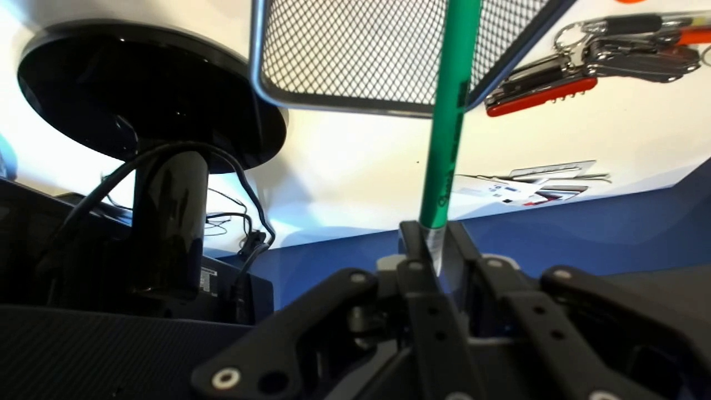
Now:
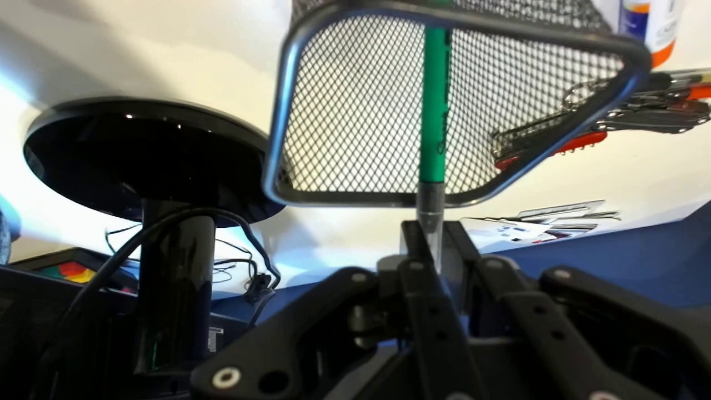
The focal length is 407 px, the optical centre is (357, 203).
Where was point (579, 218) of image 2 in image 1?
[570, 179]
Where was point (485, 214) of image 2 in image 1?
[477, 171]
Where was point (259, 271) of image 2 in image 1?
[253, 227]
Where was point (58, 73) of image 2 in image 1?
out of view
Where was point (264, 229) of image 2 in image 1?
[258, 179]
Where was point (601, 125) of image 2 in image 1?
[591, 70]
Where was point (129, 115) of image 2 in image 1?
[122, 38]
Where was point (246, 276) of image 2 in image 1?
[241, 233]
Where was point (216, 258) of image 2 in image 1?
[211, 209]
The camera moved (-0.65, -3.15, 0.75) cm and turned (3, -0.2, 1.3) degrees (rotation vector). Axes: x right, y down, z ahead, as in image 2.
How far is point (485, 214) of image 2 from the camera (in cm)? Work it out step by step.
Match in image 1: (477, 171)
Lens distortion: small
Corrected for the turn = (477, 171) rotated by (-3, 0.2, -1.3) degrees = (478, 190)
Shift in y = 190 - 214 = -24 px
Pixels from centre = 190 - 203 = -13 px
Depth = (focal length × move down - pixels from centre × move ahead) / shift = (407 × (-3.15) - (-13) × 0.75) / (-24) = (-1282.05 - (-9.75)) / (-24) = -1272.3 / (-24) = 53.0 cm
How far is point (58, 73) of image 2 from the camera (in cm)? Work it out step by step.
Match in image 1: out of view, so can't triangulate
Depth by eye ≈ 23.7 cm
